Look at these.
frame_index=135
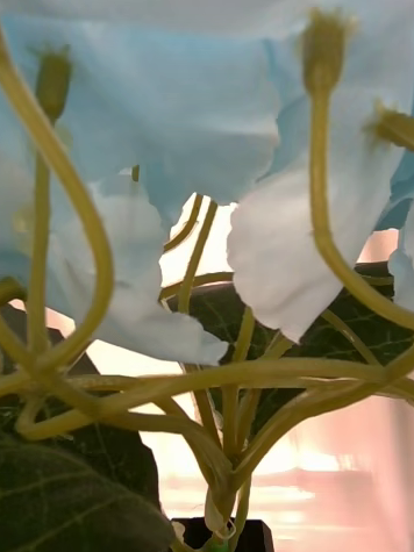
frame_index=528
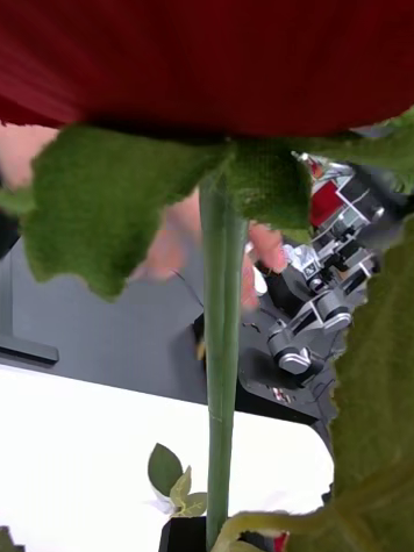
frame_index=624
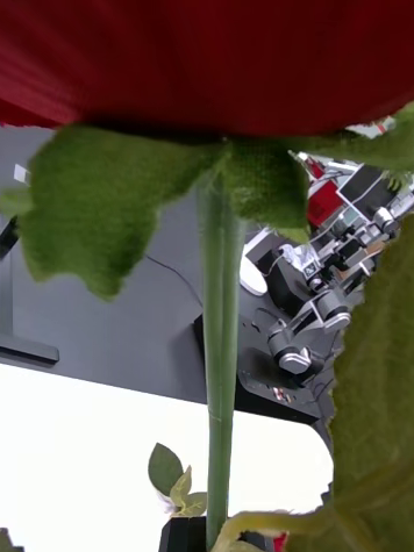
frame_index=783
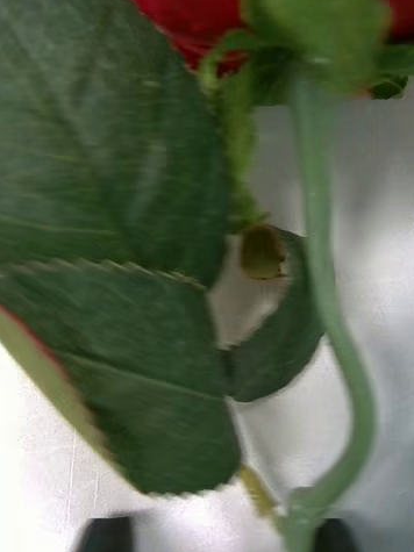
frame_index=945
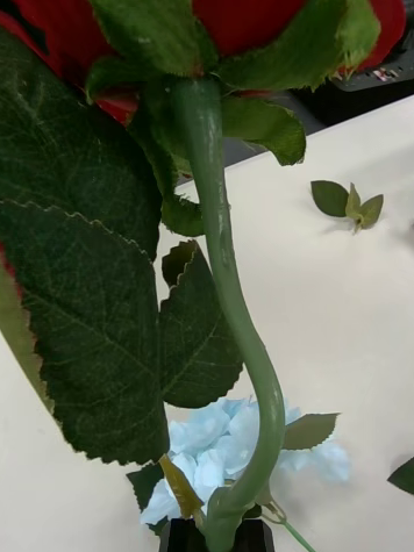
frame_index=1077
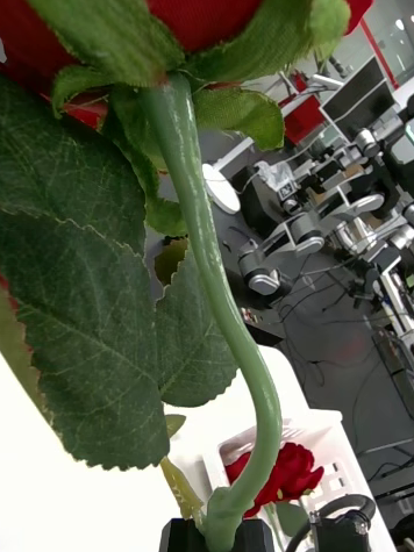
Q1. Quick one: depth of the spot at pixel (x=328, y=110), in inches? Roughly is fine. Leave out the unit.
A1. 127

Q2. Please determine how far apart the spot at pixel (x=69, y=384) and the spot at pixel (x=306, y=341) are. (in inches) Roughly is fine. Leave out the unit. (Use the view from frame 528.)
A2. 81

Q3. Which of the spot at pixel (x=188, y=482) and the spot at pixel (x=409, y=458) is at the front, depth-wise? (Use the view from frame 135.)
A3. spot at pixel (x=409, y=458)

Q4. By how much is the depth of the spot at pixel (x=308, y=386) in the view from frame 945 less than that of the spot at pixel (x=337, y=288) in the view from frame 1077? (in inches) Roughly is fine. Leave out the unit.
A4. 164

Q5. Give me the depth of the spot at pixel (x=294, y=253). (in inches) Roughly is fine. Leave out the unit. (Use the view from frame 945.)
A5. 23

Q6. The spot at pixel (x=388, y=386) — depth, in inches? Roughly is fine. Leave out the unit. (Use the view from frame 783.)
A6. 4

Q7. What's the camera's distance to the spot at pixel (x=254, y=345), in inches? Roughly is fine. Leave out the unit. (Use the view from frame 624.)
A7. 99

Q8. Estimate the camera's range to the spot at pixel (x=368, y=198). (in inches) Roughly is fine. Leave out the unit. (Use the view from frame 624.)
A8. 133

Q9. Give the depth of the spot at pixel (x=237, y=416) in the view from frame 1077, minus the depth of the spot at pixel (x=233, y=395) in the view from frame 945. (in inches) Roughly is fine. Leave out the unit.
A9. 11

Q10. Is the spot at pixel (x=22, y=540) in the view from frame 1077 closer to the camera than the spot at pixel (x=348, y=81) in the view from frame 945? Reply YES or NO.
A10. YES

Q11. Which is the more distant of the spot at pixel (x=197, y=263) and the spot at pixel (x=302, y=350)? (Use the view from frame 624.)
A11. spot at pixel (x=197, y=263)

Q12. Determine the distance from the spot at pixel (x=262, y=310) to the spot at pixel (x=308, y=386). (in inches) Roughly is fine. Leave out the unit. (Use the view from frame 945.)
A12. 4

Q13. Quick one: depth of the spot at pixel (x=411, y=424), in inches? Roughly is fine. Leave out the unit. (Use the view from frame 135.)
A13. 12

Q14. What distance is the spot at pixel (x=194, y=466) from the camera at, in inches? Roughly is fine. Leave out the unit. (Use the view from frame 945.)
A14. 13

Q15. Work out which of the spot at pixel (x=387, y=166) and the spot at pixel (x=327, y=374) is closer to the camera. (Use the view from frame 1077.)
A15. spot at pixel (x=387, y=166)

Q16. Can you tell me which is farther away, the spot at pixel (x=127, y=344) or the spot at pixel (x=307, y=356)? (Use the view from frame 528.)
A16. spot at pixel (x=307, y=356)

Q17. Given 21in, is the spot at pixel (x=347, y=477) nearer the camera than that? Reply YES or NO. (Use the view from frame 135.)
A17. YES

